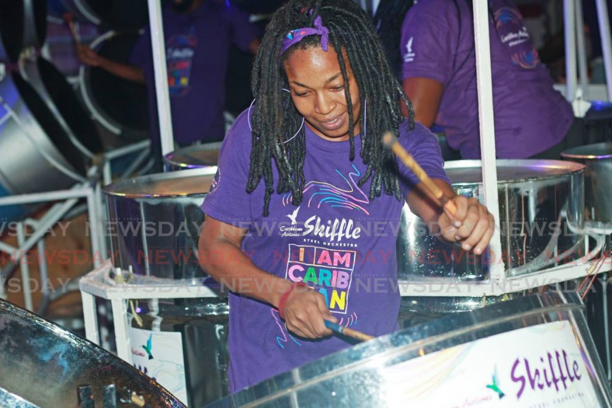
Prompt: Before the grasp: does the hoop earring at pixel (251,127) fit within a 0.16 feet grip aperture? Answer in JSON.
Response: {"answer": false}

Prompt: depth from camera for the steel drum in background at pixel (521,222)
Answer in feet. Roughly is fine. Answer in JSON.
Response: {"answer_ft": 10}

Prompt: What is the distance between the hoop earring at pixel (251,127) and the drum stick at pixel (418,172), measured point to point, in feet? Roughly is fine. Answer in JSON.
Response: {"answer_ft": 2}

